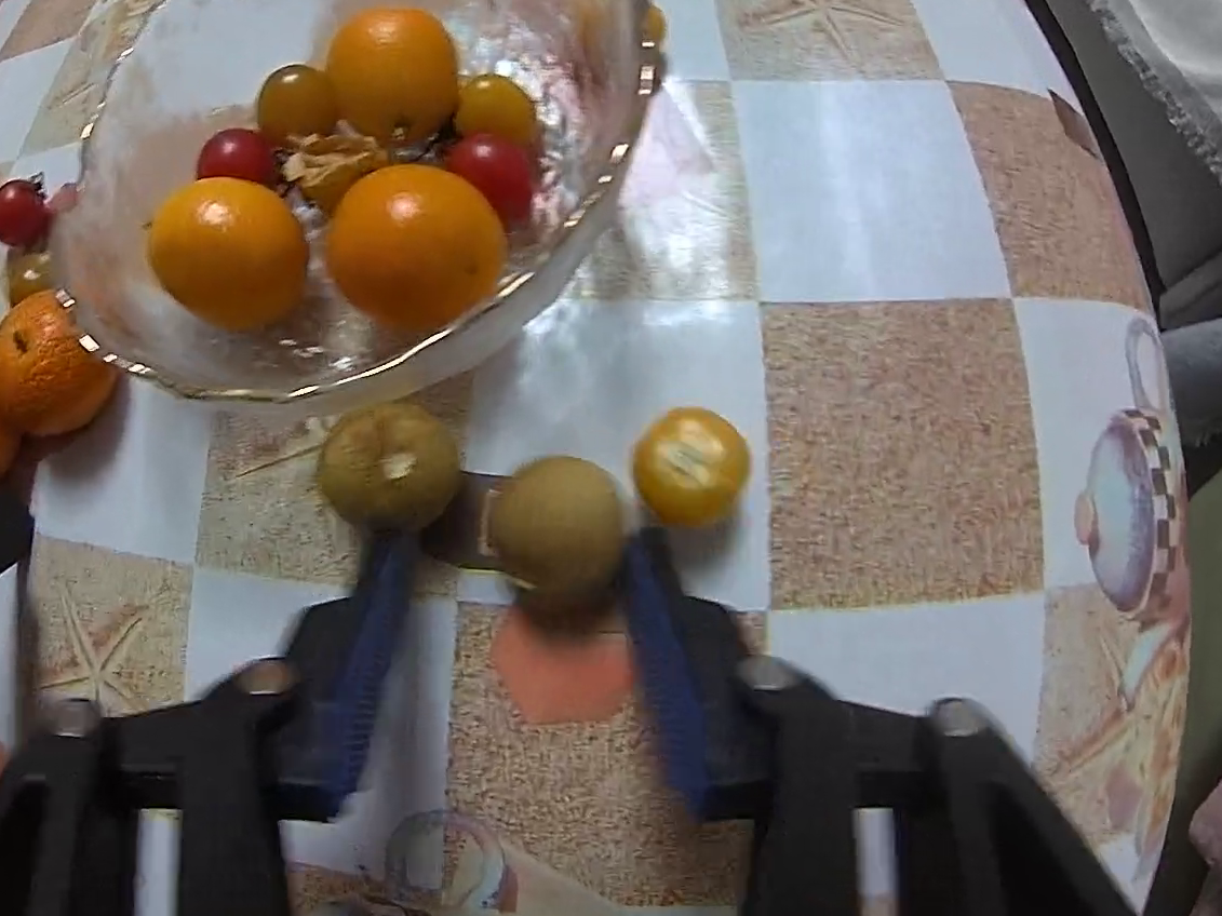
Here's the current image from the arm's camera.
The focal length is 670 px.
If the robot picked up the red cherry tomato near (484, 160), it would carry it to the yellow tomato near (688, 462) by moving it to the right in the frame.
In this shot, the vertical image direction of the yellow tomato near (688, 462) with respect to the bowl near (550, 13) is down.
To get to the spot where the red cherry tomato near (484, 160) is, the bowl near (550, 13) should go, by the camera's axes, 1 inch to the left, 2 inches down and 1 inch back.
